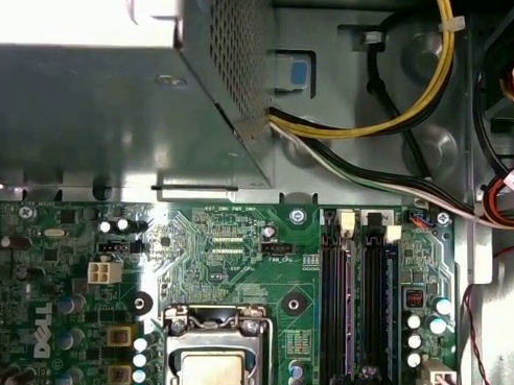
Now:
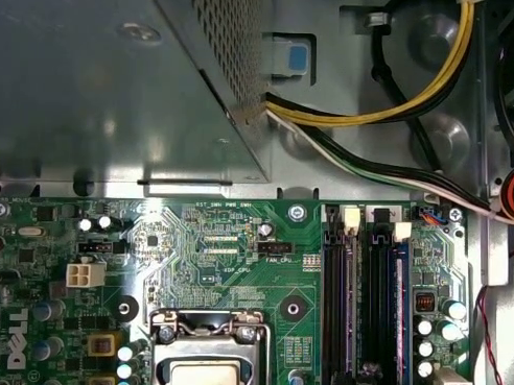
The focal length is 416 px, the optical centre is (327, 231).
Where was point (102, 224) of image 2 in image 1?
[120, 226]
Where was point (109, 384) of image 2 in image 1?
[125, 372]
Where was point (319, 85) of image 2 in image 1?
[318, 97]
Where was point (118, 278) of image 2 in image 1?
[134, 275]
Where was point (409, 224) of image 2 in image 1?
[399, 227]
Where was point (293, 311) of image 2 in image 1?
[293, 306]
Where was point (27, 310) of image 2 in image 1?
[51, 304]
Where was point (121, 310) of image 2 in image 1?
[137, 304]
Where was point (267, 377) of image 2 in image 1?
[270, 366]
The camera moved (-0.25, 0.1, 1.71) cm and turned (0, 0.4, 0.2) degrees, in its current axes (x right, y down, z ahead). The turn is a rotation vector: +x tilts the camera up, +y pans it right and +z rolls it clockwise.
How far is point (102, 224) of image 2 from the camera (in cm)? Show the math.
Same point in image 1: (120, 226)
Lens distortion: small
With the camera's turn undone = (120, 226) rotated by (0, -0.4, -0.2) degrees = (116, 227)
Parallax in x = 116 − 102 = 14 px
Pixels from centre = 116 − 327 = -211 px
Depth = (focal length × move right − pixels from centre × move ahead) ÷ parallax = (416 × (-0.25) − (-211) × 1.71) ÷ 14 = (-104 − (-360.81)) ÷ 14 = 256.81 ÷ 14 = 18.3 cm
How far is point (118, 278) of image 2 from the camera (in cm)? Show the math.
Same point in image 1: (134, 275)
Lens distortion: small
With the camera's turn undone = (134, 275) rotated by (0, -0.4, -0.2) degrees = (131, 276)
Parallax in x = 131 − 118 = 13 px
Pixels from centre = 131 − 327 = -196 px
Depth = (focal length × move right − pixels from centre × move ahead) ÷ parallax = (416 × (-0.25) − (-196) × 1.71) ÷ 13 = (-104 − (-335.16)) ÷ 13 = 231.16 ÷ 13 = 17.8 cm
